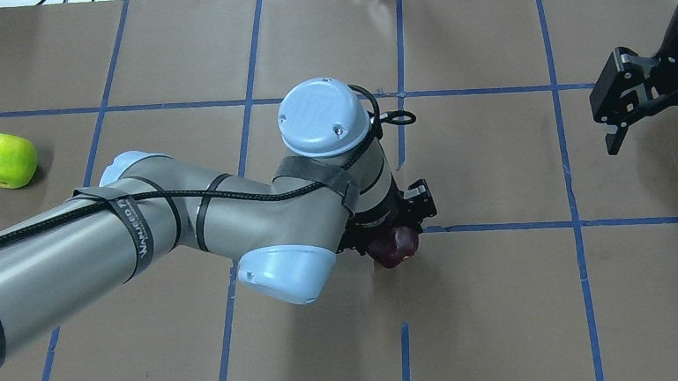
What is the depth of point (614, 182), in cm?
90.0
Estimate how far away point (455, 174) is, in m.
0.916
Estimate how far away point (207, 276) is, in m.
0.871
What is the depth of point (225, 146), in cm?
96.0
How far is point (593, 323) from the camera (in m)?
0.813
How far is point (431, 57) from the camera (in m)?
1.007
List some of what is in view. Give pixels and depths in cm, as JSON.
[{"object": "green apple", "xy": [9, 161], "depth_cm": 90.0}]
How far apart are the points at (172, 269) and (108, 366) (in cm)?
15.3
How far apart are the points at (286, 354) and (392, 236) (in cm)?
21.3
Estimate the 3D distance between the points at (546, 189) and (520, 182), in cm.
3.8
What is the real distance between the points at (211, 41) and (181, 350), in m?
0.535
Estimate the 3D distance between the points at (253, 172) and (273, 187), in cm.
41.5
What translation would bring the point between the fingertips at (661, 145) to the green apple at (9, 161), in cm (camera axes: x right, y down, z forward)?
-80.4, -2.8, 33.6
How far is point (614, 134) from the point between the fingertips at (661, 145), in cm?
5.5
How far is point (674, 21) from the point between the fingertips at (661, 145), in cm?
14.4
